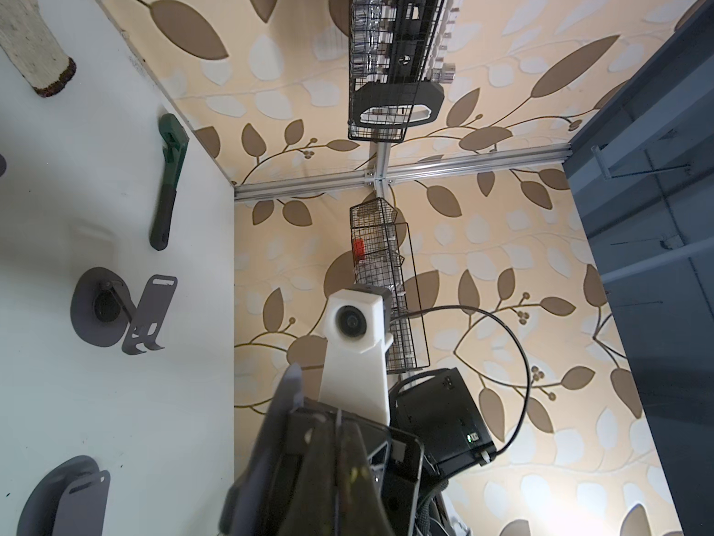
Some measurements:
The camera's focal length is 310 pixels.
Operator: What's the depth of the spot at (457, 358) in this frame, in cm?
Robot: 78.1 centimeters
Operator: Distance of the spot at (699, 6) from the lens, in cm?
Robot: 57.7 centimeters
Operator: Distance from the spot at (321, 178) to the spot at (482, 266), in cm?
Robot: 49.7 centimeters
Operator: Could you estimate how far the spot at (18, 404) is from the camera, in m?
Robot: 0.241 meters
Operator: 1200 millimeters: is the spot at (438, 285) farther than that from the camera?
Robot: No
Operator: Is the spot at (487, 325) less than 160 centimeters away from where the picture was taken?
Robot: Yes
